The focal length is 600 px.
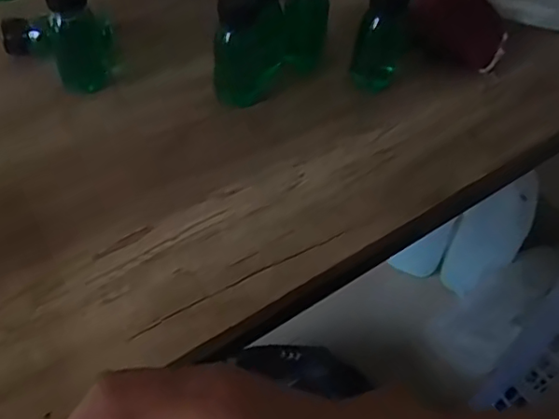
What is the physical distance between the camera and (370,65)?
515 mm

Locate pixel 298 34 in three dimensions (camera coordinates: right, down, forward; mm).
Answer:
(17, -155, 523)

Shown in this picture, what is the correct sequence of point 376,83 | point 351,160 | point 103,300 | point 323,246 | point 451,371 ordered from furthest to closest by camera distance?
point 451,371 → point 376,83 → point 351,160 → point 323,246 → point 103,300

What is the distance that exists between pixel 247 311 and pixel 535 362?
659mm

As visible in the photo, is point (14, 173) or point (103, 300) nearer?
point (103, 300)

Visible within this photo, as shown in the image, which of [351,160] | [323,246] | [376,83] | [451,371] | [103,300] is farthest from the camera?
[451,371]

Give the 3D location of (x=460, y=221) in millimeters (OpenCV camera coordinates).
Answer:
(360, 24, 1193)

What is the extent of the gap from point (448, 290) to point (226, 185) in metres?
0.954

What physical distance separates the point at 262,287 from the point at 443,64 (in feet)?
0.968

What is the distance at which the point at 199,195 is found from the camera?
44.0cm

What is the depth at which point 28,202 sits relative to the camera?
42.5 cm

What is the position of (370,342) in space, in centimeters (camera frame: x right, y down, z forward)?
(17.0, 24.7, 112.4)

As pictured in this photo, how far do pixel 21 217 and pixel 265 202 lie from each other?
172 mm

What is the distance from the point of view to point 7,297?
1.253 feet

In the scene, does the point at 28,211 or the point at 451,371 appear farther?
the point at 451,371

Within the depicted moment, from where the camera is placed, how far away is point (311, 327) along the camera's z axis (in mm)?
1102

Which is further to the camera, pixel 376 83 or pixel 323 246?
pixel 376 83

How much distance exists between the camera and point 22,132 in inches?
18.36

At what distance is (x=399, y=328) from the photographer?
117.2 centimetres

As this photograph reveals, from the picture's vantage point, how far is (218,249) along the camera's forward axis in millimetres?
408

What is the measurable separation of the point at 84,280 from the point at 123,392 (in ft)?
0.590

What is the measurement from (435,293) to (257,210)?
3.012 feet

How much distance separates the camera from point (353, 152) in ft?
1.572
